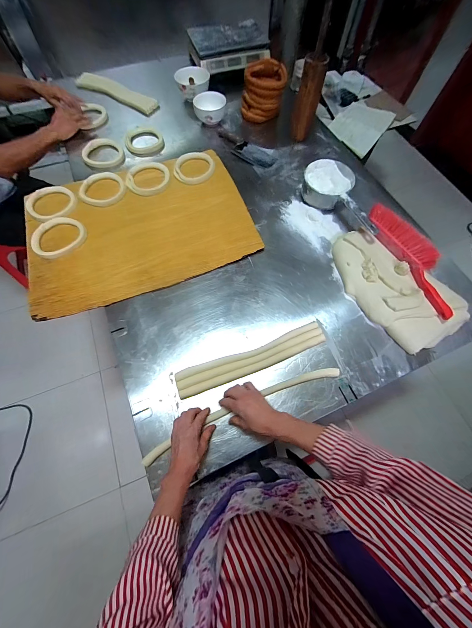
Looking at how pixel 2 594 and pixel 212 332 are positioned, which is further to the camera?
pixel 2 594

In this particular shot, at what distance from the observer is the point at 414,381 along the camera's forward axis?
145.2 cm

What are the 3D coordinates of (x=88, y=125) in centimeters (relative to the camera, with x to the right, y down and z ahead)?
(-63.4, -81.3, 103.4)

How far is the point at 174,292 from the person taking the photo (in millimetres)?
716

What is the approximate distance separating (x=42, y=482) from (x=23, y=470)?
0.403 feet

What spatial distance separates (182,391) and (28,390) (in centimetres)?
146.9

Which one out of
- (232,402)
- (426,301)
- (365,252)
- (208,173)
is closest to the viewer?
(232,402)

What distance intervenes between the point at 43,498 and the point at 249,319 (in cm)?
147.9

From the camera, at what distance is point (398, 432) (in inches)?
59.46

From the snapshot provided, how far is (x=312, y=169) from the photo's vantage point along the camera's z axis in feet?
2.731

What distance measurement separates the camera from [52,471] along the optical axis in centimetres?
125.8

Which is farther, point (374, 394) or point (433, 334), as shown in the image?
point (374, 394)

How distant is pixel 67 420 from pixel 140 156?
1391mm

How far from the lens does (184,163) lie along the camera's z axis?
2.989ft

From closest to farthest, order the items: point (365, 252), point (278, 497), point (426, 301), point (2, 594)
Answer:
point (278, 497)
point (426, 301)
point (365, 252)
point (2, 594)

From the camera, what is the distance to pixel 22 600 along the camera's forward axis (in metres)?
1.211

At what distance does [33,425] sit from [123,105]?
5.559 ft

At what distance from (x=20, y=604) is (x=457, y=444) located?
250.3 cm

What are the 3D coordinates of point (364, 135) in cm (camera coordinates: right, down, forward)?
(71.0, -98.7, 132.7)

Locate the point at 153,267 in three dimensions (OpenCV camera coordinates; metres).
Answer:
(-0.258, -0.144, 0.750)

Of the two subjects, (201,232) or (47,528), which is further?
(47,528)

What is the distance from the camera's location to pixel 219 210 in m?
0.838

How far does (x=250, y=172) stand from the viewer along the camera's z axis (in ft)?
3.070
